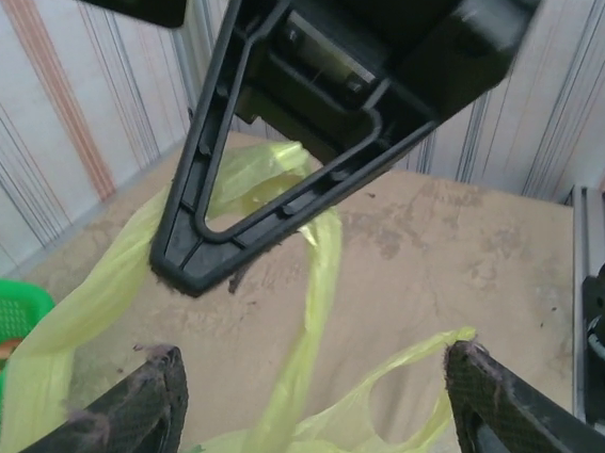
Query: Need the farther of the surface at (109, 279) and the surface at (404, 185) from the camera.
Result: the surface at (404, 185)
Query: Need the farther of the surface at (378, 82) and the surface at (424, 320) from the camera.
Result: the surface at (424, 320)
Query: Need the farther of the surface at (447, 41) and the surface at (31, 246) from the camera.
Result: the surface at (31, 246)
